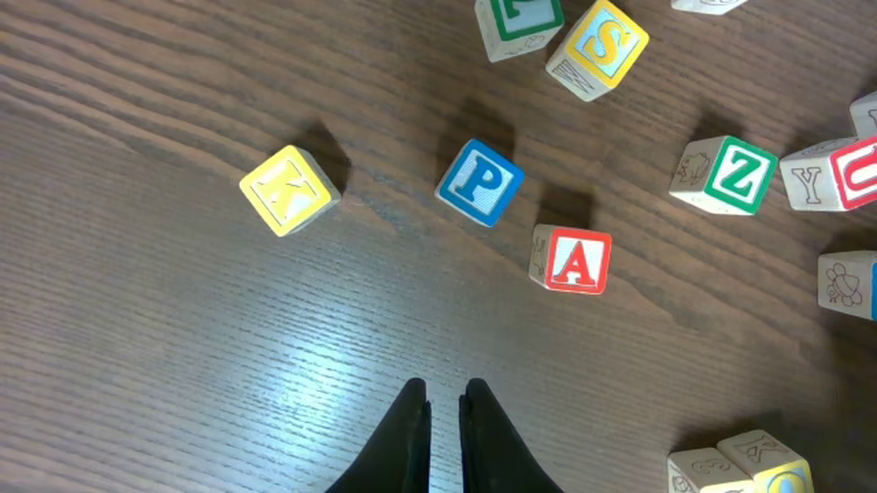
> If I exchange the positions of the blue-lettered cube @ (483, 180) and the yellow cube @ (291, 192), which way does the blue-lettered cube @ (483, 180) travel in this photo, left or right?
left
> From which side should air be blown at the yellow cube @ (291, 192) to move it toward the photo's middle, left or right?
left
